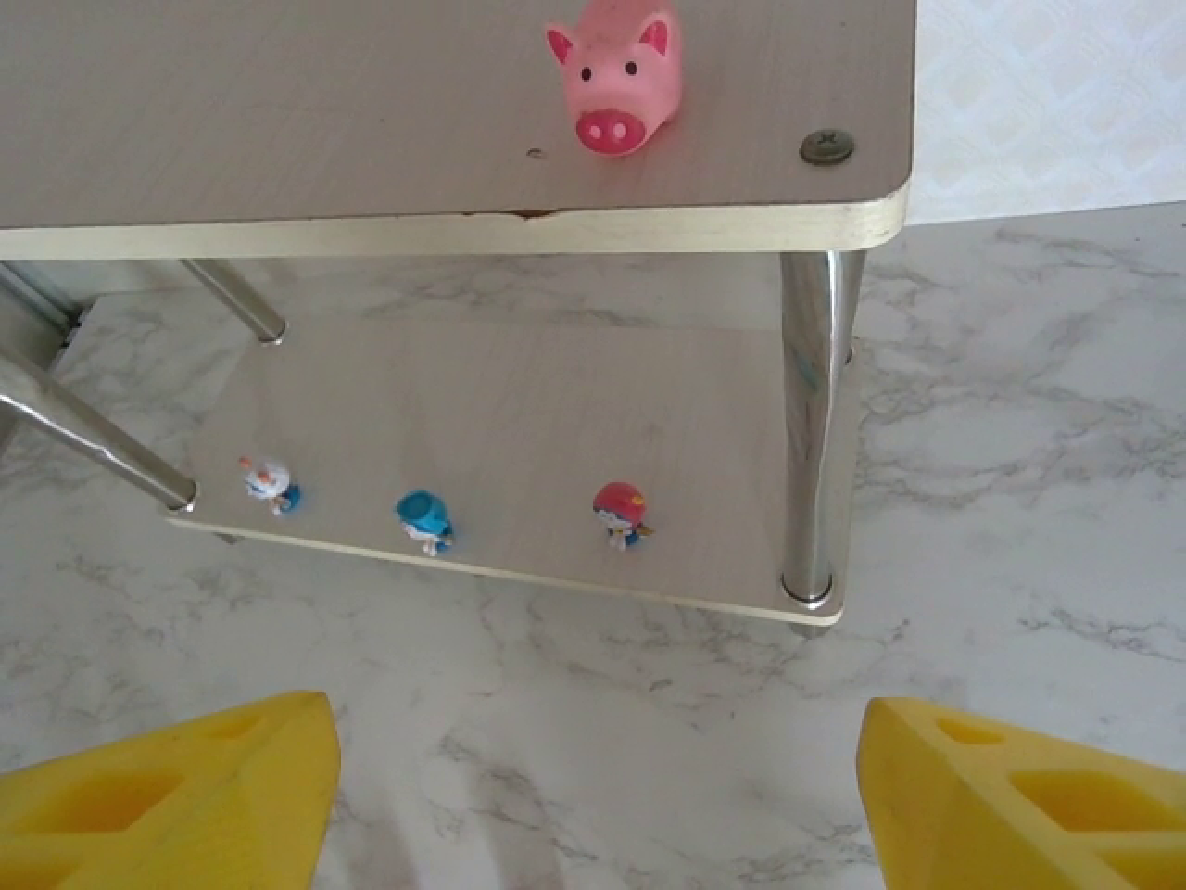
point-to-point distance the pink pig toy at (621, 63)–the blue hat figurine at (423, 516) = 317 mm.
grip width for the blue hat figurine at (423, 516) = 28 mm.
